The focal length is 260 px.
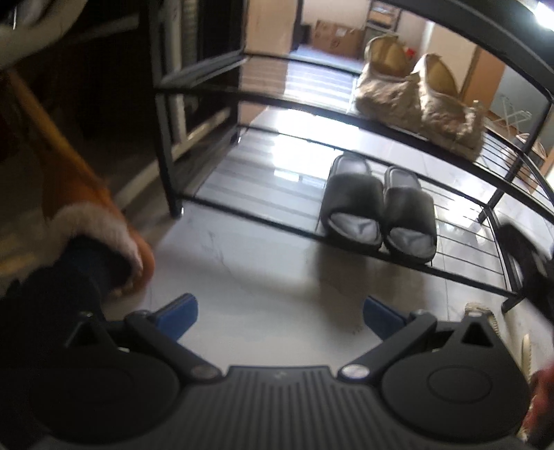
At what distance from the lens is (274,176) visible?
1.946ft

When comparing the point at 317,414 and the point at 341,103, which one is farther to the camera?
the point at 341,103

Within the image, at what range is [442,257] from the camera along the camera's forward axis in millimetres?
492

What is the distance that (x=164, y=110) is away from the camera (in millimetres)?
323

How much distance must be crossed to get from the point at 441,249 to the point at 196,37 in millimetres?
752

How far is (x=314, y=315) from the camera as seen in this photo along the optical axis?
386mm

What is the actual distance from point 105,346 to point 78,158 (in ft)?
1.393

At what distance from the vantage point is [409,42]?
6.074ft

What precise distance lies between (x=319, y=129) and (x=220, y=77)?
37.9 centimetres

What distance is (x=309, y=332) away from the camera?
0.368 meters

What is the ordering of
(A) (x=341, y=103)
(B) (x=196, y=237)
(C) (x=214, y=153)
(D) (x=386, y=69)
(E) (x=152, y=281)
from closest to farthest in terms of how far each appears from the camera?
(D) (x=386, y=69)
(E) (x=152, y=281)
(B) (x=196, y=237)
(C) (x=214, y=153)
(A) (x=341, y=103)

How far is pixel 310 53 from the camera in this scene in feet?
6.098

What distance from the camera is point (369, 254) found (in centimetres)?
41.3

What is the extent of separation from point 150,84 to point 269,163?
377 mm

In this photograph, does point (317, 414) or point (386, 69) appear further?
point (386, 69)

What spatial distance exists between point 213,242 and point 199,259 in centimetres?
4.3

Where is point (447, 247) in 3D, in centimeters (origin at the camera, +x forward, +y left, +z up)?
(51.2, -40.3, -2.7)

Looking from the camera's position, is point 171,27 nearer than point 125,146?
Yes

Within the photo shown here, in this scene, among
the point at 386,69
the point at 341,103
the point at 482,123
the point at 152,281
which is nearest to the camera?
the point at 482,123

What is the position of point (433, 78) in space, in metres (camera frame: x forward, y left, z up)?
(0.293, -0.246, 0.251)

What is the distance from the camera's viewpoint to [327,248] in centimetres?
47.3

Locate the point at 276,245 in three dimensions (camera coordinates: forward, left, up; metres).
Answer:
(0.465, 0.002, -0.017)

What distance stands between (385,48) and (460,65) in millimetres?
2305
